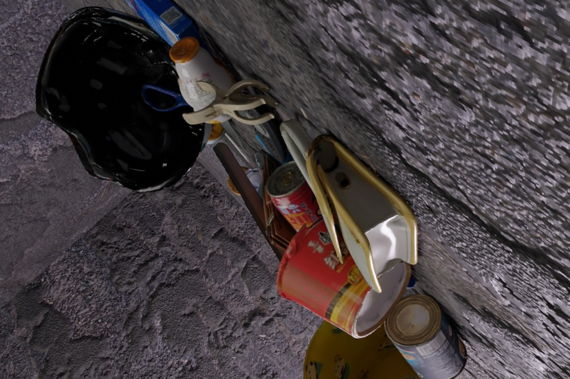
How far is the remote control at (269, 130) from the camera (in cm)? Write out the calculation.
Edges: (247, 89), (285, 161)
Physical span across the line of sight: about 9.7 cm
Span in pixels = sqrt((285 - 247)^2 + (161 - 89)^2) = 81 px
Focal length: about 630 px
Depth = focal length * physical span / span in pixels = 630 * 9.7 / 81 = 75.4 cm
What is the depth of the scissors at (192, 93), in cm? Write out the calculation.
Edges: (184, 38), (224, 128)
Physical span across the line of sight: about 12.6 cm
Span in pixels = sqrt((224 - 184)^2 + (128 - 38)^2) = 98 px
Depth = focal length * physical span / span in pixels = 630 * 12.6 / 98 = 81.0 cm
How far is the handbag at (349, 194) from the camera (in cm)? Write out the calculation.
Edges: (280, 125), (417, 262)
Physical span across the line of sight: about 19.5 cm
Span in pixels = sqrt((417 - 280)^2 + (262 - 125)^2) = 194 px
Depth = focal length * physical span / span in pixels = 630 * 19.5 / 194 = 63.3 cm
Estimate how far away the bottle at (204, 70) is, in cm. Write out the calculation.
Edges: (171, 47), (216, 99)
Physical span across the line of sight: about 7.8 cm
Span in pixels = sqrt((216 - 171)^2 + (99 - 47)^2) = 69 px
Depth = focal length * physical span / span in pixels = 630 * 7.8 / 69 = 71.2 cm
